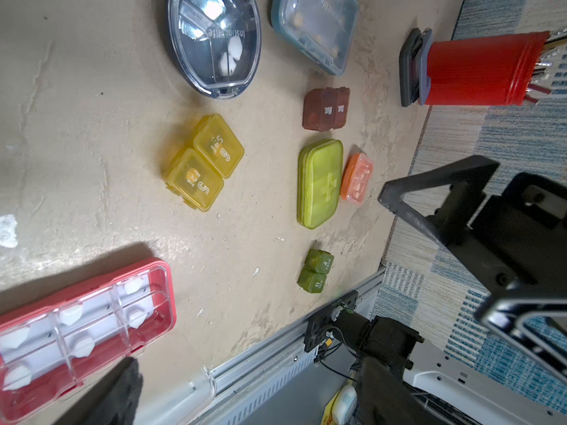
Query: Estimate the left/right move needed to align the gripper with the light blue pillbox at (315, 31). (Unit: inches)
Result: Right 2.2 inches
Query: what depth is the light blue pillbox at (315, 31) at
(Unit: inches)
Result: 8.8 inches
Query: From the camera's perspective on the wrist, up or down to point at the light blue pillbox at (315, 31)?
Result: Up
